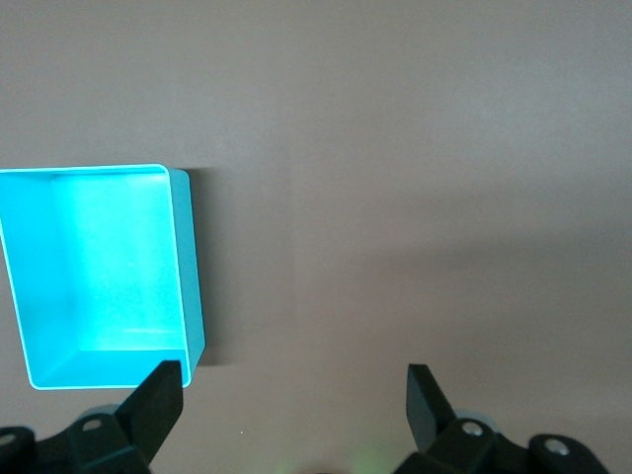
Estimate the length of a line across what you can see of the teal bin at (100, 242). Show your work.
True span ≈ 33.7 cm
Edges: (97, 167), (105, 387)
Span in the image = √((105 - 97)² + (387 - 167)²) = 220 px
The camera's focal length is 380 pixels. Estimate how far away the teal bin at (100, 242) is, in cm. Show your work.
Depth = focal length · true span / span in the image = 380 · 33.7 / 220 = 58.2 cm
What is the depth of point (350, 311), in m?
0.64
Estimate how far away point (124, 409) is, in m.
0.12
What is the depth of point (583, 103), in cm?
56.6
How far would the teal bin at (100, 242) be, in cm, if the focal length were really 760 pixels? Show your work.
Depth = focal length · true span / span in the image = 760 · 33.7 / 220 = 116.4 cm
